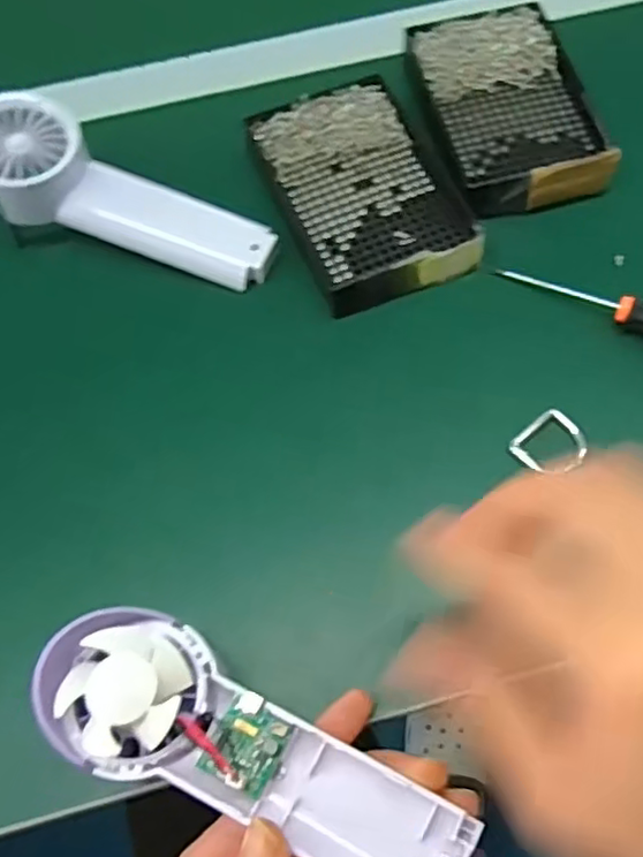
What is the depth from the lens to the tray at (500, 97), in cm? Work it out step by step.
Edge pixels: (457, 17), (557, 205)
Real size parallel to the image plane ≈ 12.7 cm
Size in pixels = sqrt((557 - 457)^2 + (205 - 17)^2) = 213 px
Focal length ≈ 720 px
Distance from the camera = focal length * real size / size in pixels = 720 * 12.7 / 213 = 42.9 cm
